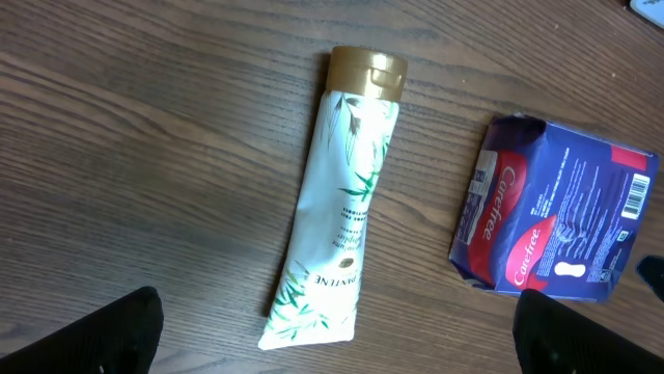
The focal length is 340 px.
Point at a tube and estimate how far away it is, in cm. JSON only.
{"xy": [314, 305], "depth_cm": 22.6}
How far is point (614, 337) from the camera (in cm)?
6.7
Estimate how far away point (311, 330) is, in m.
0.238
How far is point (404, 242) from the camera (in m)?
0.271
